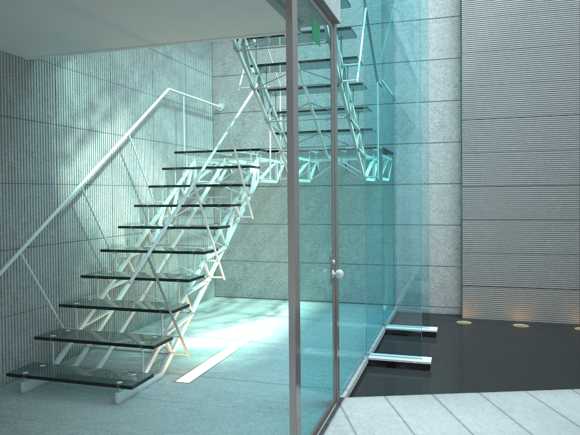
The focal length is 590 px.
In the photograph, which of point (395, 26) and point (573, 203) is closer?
point (395, 26)

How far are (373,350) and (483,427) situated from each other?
130cm

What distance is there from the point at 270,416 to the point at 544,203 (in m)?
3.54

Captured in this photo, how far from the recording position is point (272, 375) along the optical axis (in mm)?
3676

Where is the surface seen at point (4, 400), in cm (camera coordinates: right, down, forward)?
(-158, 102, 322)

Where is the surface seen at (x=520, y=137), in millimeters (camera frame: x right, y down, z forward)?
(2092, -726, 5387)

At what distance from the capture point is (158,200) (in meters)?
5.27

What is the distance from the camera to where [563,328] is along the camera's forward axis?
5154 mm

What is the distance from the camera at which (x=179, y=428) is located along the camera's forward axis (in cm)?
285

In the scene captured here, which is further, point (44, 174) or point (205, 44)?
point (205, 44)

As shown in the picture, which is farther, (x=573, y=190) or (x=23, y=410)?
(x=573, y=190)

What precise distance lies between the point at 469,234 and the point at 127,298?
3153 mm

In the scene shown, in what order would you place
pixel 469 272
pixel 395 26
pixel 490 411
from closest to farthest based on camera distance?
1. pixel 490 411
2. pixel 395 26
3. pixel 469 272

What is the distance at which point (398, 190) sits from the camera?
4014mm

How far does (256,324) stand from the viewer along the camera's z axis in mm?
5107

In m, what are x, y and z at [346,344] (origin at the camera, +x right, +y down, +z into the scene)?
(0.33, 0.74, 3.44)

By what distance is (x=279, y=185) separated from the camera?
6220mm

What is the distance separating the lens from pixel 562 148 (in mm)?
5282

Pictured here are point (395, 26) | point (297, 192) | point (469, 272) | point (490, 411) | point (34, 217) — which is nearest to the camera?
point (297, 192)

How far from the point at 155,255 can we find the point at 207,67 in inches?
89.2

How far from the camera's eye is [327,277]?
2983mm

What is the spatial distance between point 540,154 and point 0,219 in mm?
4442

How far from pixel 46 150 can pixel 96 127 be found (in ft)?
1.94
